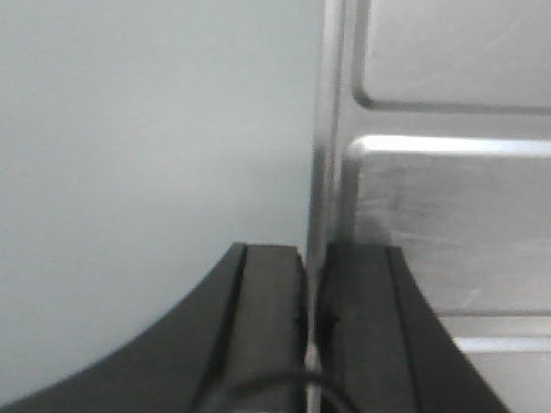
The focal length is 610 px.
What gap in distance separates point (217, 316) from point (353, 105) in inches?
2.01

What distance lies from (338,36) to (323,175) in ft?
0.088

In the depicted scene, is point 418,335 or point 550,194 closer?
point 418,335

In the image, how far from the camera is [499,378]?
141 mm

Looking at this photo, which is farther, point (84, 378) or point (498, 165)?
point (498, 165)

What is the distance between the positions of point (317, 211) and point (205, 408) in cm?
5.8

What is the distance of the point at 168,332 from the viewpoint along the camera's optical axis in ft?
0.278

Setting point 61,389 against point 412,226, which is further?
point 412,226

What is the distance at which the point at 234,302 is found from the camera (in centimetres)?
9.7

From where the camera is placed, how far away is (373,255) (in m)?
0.113

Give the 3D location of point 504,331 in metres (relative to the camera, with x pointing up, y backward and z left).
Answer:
(-0.027, -0.137, -0.050)

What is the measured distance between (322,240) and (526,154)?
4.5cm

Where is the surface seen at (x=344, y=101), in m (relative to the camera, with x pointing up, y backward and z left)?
(0.020, -0.118, -0.013)

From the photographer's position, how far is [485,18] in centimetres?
11.5

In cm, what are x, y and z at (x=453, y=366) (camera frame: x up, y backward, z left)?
(-2.1, -8.2, -2.3)

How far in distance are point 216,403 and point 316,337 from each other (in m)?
0.039

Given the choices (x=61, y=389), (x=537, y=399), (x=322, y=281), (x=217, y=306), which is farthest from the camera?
(x=537, y=399)

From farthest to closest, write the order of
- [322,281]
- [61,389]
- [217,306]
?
[322,281] > [217,306] > [61,389]

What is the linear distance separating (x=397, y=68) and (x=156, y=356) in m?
0.070

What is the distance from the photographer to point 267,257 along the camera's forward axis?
0.362 feet

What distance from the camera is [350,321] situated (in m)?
0.092

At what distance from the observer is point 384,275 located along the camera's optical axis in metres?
0.106

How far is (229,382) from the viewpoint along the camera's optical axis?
81 mm
